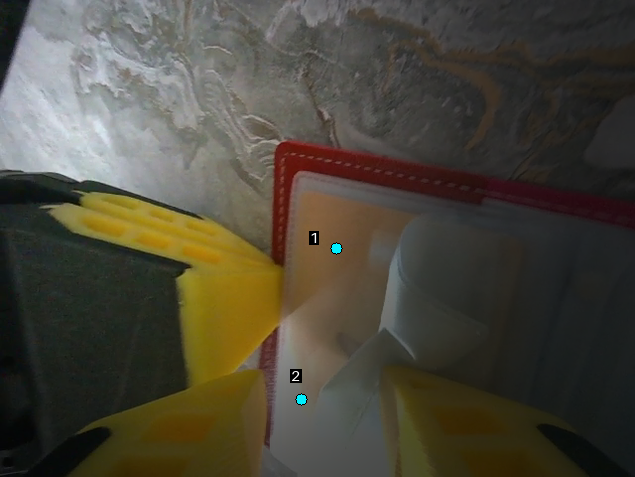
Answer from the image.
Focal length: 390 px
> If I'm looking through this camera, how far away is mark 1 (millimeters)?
101 millimetres
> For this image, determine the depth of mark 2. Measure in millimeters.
119 millimetres
